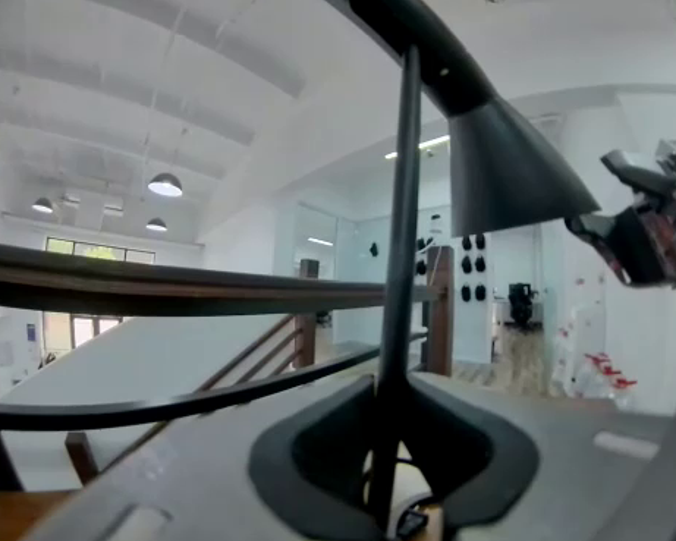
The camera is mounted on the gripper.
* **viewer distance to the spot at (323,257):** 13.8 feet
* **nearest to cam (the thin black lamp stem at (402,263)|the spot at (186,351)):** The thin black lamp stem at (402,263)
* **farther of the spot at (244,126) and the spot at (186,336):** The spot at (244,126)
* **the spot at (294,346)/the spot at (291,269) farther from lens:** The spot at (291,269)
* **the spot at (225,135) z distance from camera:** 11.1 feet
